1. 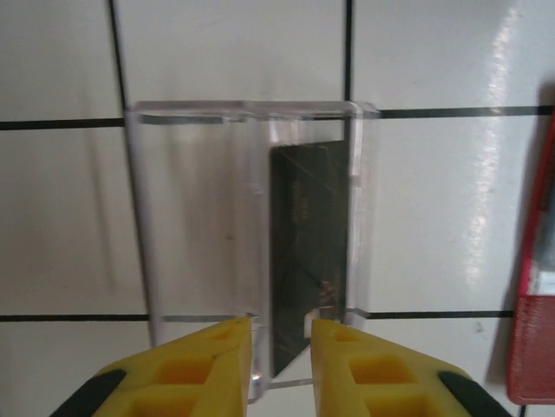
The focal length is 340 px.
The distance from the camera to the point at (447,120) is fifteen centimetres.
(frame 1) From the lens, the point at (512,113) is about fifteen centimetres away.
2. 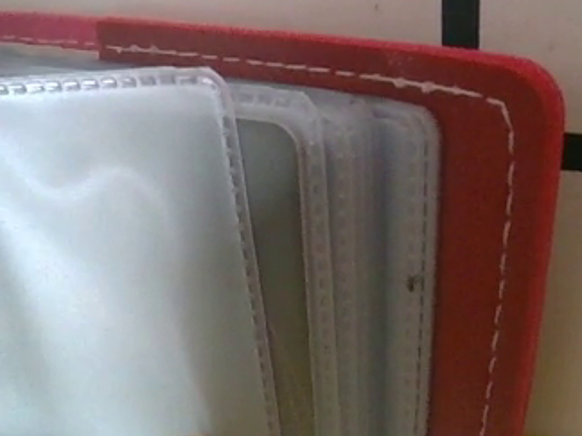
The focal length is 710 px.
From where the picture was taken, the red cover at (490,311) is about seven centimetres away.
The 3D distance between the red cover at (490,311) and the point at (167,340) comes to four centimetres.
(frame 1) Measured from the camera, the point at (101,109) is fifteen centimetres away.
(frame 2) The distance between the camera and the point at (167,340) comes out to eight centimetres.
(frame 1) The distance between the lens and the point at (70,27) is fifteen centimetres.
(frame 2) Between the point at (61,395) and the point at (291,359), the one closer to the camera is the point at (291,359).
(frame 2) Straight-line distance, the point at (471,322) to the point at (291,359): two centimetres.
